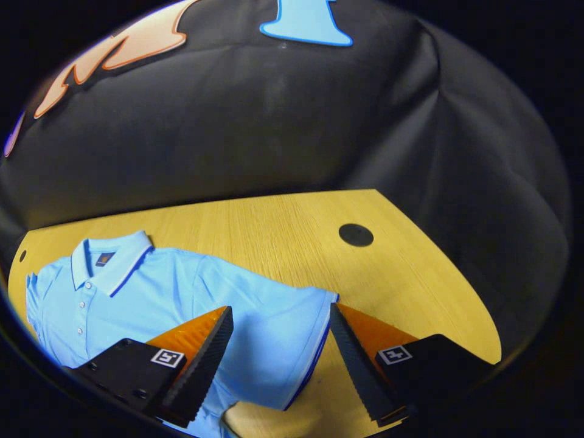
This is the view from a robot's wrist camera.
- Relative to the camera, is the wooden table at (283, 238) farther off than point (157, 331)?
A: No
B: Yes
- B
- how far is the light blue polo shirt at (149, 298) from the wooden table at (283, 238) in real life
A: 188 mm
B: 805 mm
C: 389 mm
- A
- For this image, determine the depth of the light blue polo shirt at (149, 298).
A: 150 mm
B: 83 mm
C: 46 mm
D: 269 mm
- A
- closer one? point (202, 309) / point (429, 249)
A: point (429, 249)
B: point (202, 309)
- B
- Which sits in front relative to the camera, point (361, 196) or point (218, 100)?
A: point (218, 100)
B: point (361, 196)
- A
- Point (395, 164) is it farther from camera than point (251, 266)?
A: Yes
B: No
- A
